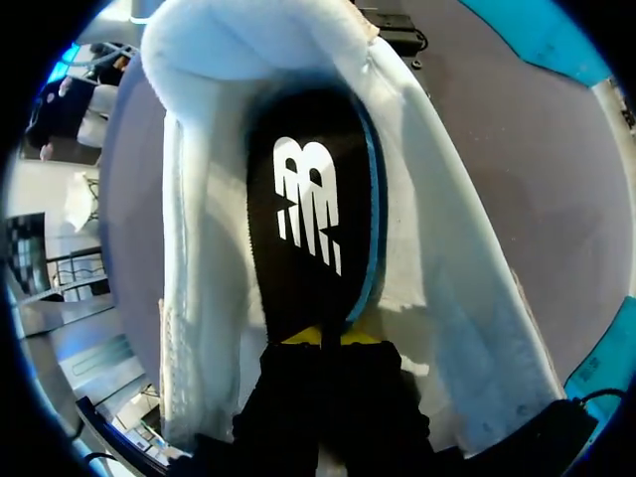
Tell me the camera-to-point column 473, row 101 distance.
100 mm
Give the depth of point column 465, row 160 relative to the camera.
108 mm
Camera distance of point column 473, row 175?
108 mm
